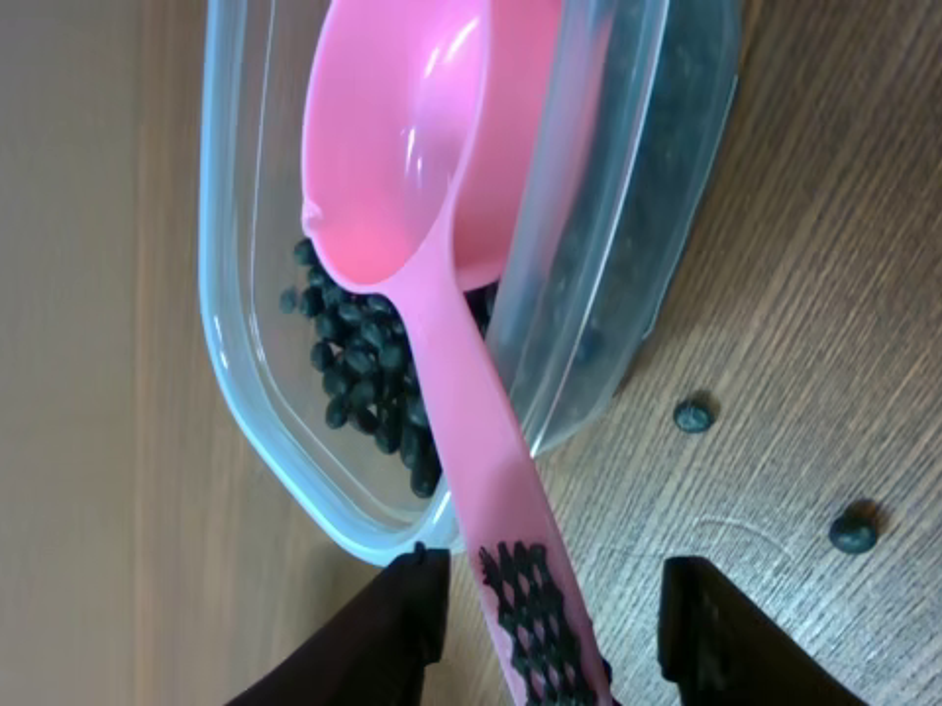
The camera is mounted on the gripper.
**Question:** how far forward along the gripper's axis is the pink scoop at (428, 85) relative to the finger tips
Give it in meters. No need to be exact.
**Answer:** About 0.09 meters.

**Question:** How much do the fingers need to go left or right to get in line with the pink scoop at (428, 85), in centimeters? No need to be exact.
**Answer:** Maybe 3 centimeters to the left.

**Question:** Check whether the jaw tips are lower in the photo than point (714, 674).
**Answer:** No.

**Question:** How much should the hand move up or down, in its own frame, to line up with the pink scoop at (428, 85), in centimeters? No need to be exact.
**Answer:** Move the gripper 7 centimeters up.

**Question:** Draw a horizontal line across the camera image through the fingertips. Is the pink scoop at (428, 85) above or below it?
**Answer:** In the camera image, the pink scoop at (428, 85) is above the fingertips.

